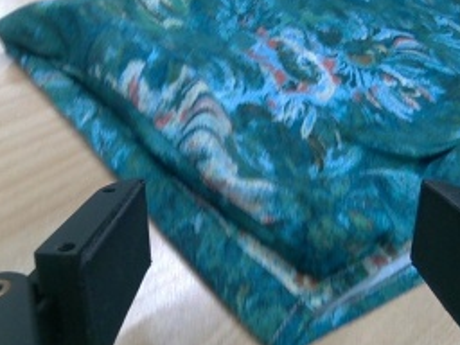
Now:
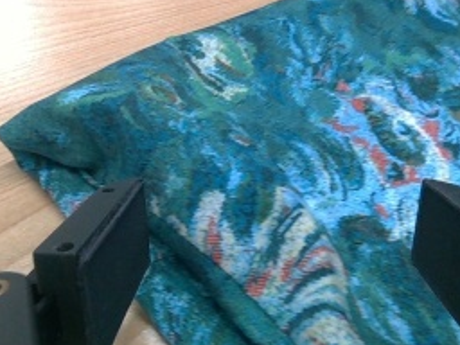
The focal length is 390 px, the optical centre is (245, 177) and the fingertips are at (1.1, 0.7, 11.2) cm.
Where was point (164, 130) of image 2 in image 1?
[108, 24]
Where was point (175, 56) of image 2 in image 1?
out of view
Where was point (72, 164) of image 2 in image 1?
[45, 52]
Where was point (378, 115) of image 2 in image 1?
[286, 52]
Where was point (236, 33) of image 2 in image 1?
out of view
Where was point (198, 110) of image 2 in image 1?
[138, 23]
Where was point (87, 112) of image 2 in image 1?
[55, 12]
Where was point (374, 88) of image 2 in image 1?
[287, 35]
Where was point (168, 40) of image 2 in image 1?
out of view
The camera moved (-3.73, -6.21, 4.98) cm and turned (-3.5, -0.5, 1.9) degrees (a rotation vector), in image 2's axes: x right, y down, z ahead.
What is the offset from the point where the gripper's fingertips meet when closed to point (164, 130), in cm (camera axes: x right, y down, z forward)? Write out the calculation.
In image 1: (108, 24)
Lens distortion: small
With the camera's turn undone = (108, 24) rotated by (3.5, 0.5, -1.9) degrees = (103, 1)
Shift in y = 1 - 130 = -129 px
Pixels from centre = 1 - 177 = -176 px
Depth = (focal length × move down - pixels from centre × move ahead) / shift = (390 × (-6.21) - (-176) × 4.98) / (-129) = (-2421.9 - (-876.48)) / (-129) = -1545.42 / (-129) = 12.0 cm
Right of the camera = (x - centre x) × depth / focal length = (164 - 245) × 12.0 / 390 = -2.5 cm
Down from the camera = (y - centre y) × depth / focal length = (130 - 177) × 12.0 / 390 = -1.4 cm
From the fingertips = (right, down, depth) - fingertips = (-2.5, -1.4, 12.0) - (1.1, 0.7, 11.2) = (-3.6, -2.1, 0.8) cm
Between the fingers? maybe
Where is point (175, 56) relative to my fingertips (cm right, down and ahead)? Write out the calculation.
In image 1: out of view, so can't triangulate
Depth ≈ 15.1 cm
Right of the camera = (x - centre x) × depth / focal length = (175 - 245) × 15.1 / 390 = -2.7 cm
Down from the camera = (y - centre y) × depth / focal length = (56 - 177) × 15.1 / 390 = -4.7 cm
From the fingertips = (right, down, depth) - fingertips = (-2.7, -4.7, 15.1) - (1.1, 0.7, 11.2) = (-3.8, -5.4, 3.9) cm
Between the fingers? no
